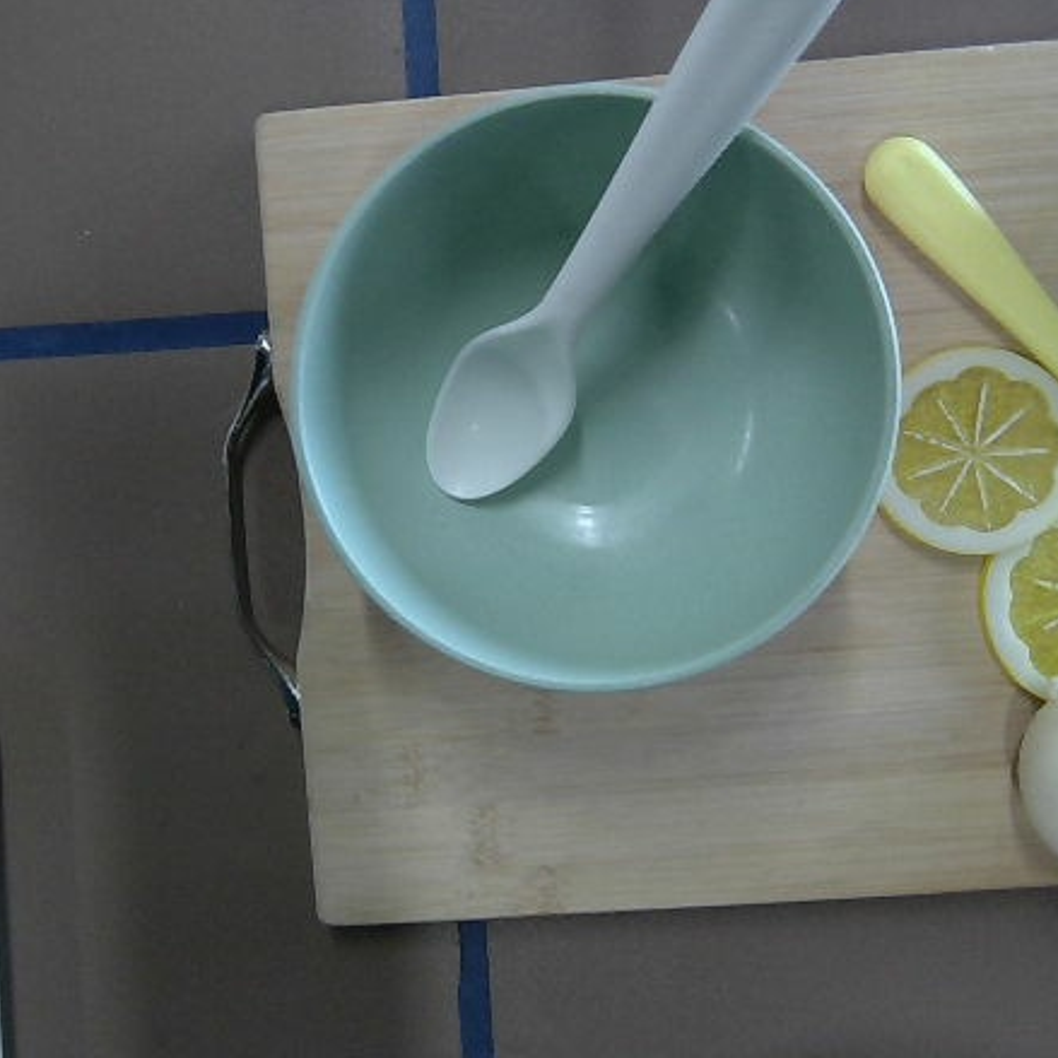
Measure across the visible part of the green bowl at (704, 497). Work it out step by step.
True size ≈ 13.4 cm
Opposite edges: (596, 87), (596, 688)
Size in the image = 688 − 87 = 601 px
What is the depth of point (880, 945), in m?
0.333
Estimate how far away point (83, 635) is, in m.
0.344
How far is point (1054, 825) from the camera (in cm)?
29.8
